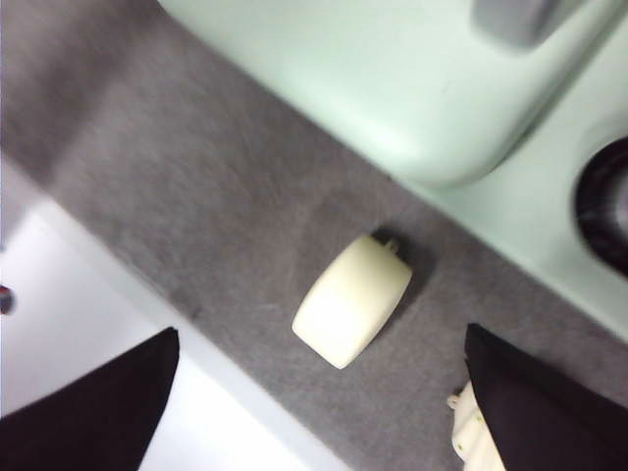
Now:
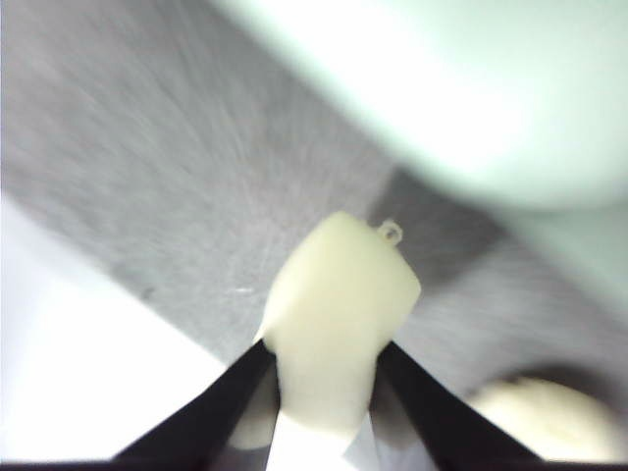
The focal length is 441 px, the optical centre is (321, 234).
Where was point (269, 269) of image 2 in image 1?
[291, 288]
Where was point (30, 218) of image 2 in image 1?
[115, 256]
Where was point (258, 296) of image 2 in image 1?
[282, 311]
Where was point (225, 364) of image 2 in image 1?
[251, 374]
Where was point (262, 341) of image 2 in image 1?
on the gripper
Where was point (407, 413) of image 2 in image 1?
on the gripper
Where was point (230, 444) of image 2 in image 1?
on the gripper
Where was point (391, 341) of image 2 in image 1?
on the gripper
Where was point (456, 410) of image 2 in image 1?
on the gripper
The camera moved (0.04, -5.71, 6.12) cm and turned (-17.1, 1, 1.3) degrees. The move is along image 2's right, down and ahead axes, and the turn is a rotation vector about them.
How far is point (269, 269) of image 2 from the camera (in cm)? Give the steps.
Same point in image 1: (291, 288)
Lens distortion: small
Without the rotation = (291, 288) rotated by (17.1, -1, -1.3) degrees = (283, 156)
Disparity in y = 156 - 269 = -113 px
Pixels from centre = 156 - 234 = -78 px
Depth = (focal length × move down - pixels from centre × move ahead) / disparity = (441 × (-5.71) - (-78) × 6.12) / (-113) = (-2518.11 - (-477.36)) / (-113) = -2040.75 / (-113) = 18.1 cm
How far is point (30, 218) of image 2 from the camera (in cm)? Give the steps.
Same point in image 1: (115, 256)
Lens distortion: small
Without the rotation = (115, 256) rotated by (17.1, -1, -1.3) degrees = (98, 127)
Disparity in y = 127 - 218 = -91 px
Pixels from centre = 127 - 234 = -107 px
Depth = (focal length × move down - pixels from centre × move ahead) / disparity = (441 × (-5.71) - (-107) × 6.12) / (-91) = (-2518.11 - (-654.84)) / (-91) = -1863.27 / (-91) = 20.5 cm
